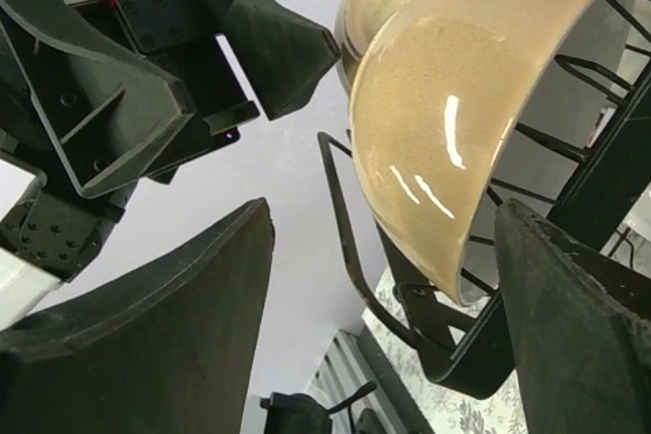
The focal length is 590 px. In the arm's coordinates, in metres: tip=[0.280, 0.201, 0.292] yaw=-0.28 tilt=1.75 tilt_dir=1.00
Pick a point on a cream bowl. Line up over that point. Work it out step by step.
Cream bowl: pixel (462, 78)
Spot straight below the gripper: (438, 236)
Offset right in the image: about 0.035 m
Offset up in the image: about 0.016 m
Image right, in the arm's axes = (cos(yaw), sin(yaw)) = (cos(-0.28), sin(-0.28)) = (0.961, -0.276)
Image up, in the arm's axes = (-sin(yaw), cos(yaw)) = (0.276, 0.961)
Move = offset right * image right + offset up * image up = 0.035 * (0.961, -0.276) + 0.016 * (0.276, 0.961) = (0.038, 0.006) m
Goal = tip + move = (0.280, 0.201) + (0.038, 0.006) = (0.318, 0.207) m
Distance to move = sqrt(0.038^2 + 0.006^2) = 0.038 m
Lined up before the move (within 0.02 m)? 0.038 >= 0.02, so no
